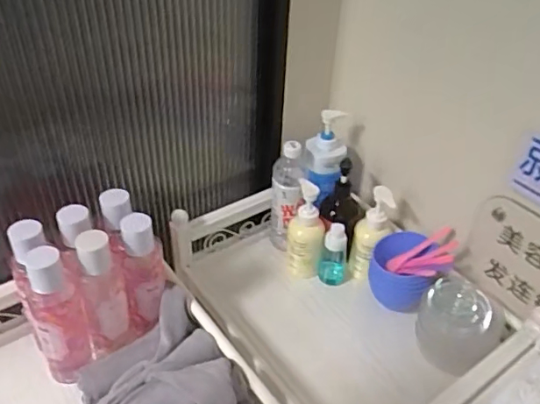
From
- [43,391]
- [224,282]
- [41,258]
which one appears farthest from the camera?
[224,282]

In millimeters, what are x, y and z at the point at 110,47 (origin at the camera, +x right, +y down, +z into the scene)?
(-217, -209, 717)

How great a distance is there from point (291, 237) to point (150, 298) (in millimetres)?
242

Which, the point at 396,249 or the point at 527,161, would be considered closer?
the point at 527,161

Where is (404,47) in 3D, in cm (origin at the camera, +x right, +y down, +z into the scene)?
(20.1, -23.0, 78.1)

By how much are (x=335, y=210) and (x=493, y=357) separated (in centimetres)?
32.4

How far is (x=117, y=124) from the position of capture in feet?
2.631

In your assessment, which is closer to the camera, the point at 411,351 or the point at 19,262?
the point at 19,262

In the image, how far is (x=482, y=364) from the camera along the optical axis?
0.671 meters

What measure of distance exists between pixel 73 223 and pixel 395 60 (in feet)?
1.716

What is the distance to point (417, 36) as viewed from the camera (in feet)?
2.486

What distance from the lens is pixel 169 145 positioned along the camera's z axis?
0.940 m

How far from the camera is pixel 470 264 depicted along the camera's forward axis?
78.9 cm

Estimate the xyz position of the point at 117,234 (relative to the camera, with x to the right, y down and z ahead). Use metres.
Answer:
(-0.219, 0.046, 0.753)

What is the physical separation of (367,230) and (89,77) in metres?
0.478

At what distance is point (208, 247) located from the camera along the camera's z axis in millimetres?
911

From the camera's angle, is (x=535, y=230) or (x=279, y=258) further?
(x=279, y=258)

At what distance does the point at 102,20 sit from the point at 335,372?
61.4 cm

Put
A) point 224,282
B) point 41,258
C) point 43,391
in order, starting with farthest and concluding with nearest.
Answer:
1. point 224,282
2. point 43,391
3. point 41,258

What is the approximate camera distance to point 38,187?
2.485 ft

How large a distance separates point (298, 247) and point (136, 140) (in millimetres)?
313

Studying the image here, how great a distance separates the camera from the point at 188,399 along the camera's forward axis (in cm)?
63.2

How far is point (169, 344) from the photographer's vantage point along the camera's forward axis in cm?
72.7
